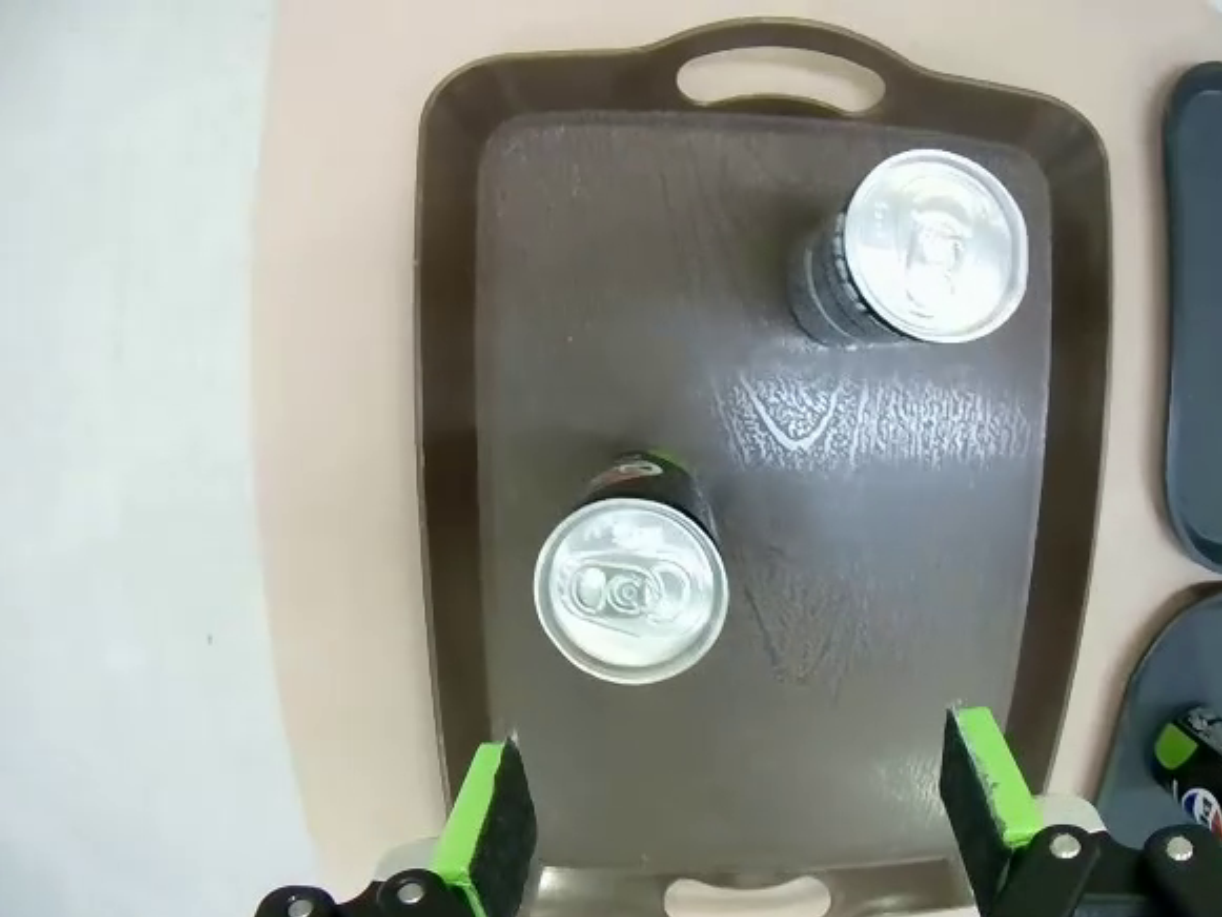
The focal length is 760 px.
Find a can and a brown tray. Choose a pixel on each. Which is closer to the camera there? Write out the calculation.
Can: at (627, 577), depth ≈ 20.4 cm
Brown tray: at (905, 499), depth ≈ 31.9 cm
Depths: 20.4 < 31.9
Answer: can
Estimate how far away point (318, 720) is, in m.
0.346
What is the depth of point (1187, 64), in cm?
27.4
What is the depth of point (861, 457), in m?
0.315
